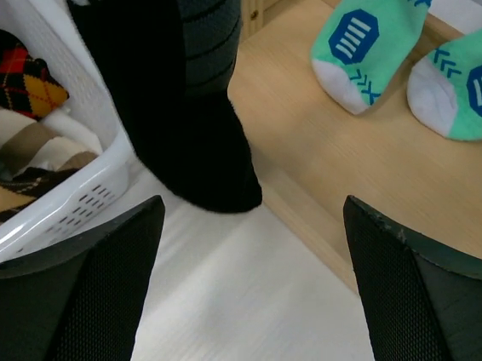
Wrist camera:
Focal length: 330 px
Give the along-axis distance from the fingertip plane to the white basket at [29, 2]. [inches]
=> 6.8in.
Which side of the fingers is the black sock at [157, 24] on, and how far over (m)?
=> Left: 0.022m.
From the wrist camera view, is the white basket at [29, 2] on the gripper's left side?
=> Yes.
